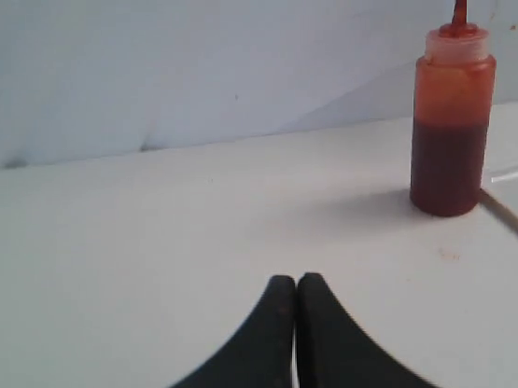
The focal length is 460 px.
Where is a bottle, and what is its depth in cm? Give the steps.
Location: (453, 122)
Edge pixels: (413, 105), (490, 111)
Apparent size = √((490 - 413)² + (111 - 105)²) = 77 px
Actual size ≈ 6.6 cm
Depth = focal length × actual size / apparent size = 460 × 6.6 / 77 = 39.4 cm
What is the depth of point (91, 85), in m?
0.609
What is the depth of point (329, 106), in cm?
67.3
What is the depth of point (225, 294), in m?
0.399
